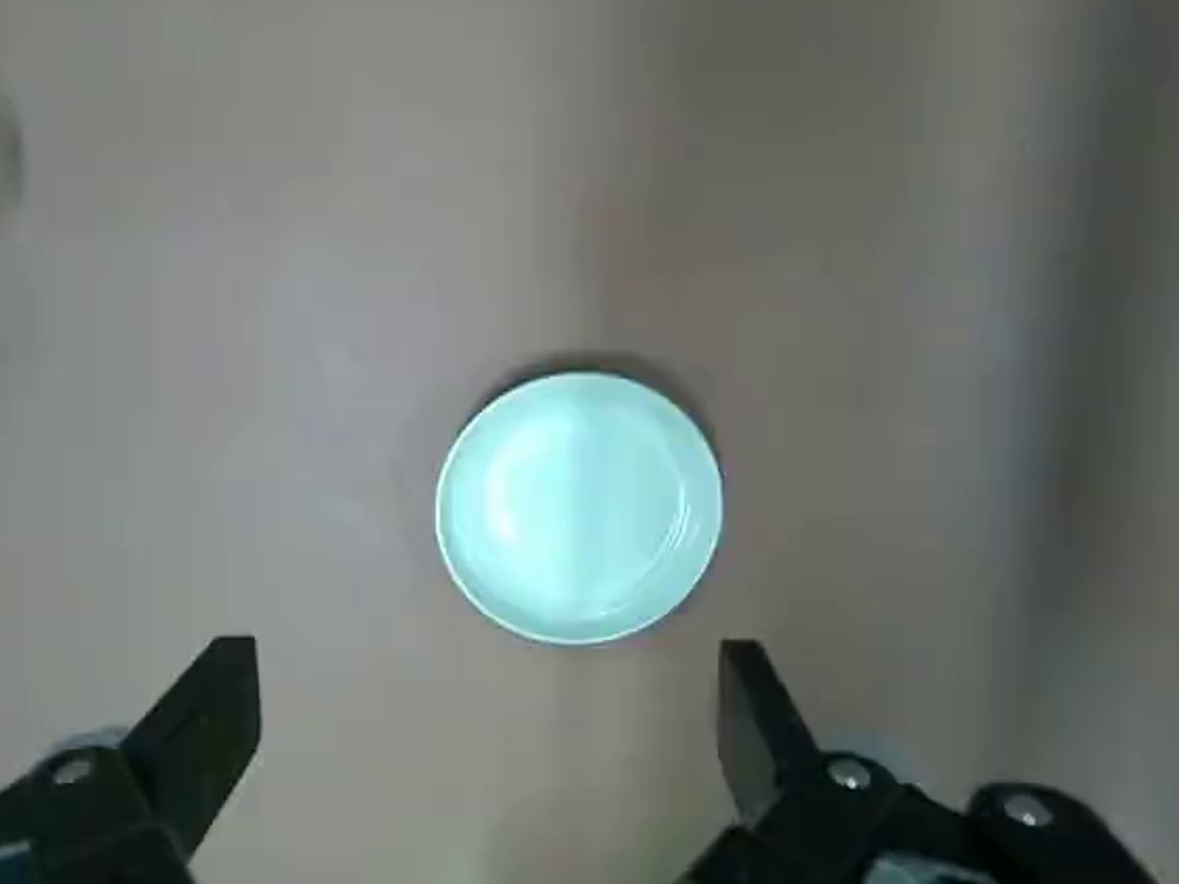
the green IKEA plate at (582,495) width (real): 200 mm.
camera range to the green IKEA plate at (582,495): 587 mm.
